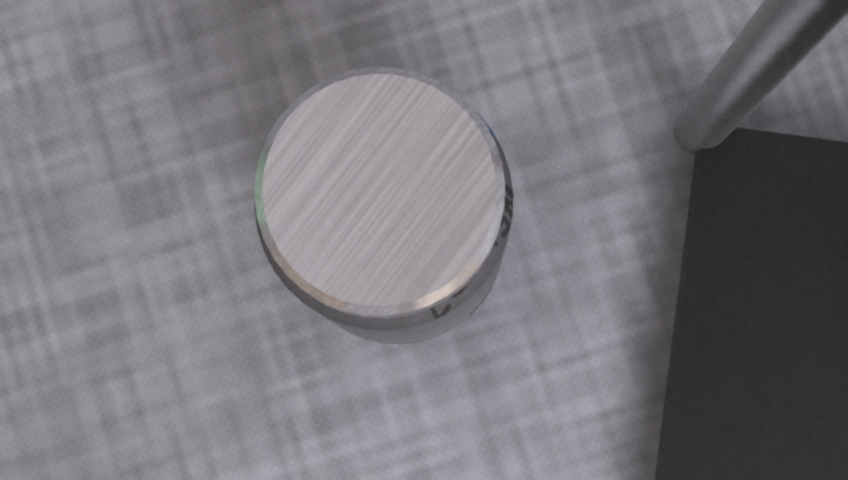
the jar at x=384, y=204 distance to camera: 339 mm
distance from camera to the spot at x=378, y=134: 341 mm
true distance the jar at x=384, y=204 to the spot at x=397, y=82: 27 mm
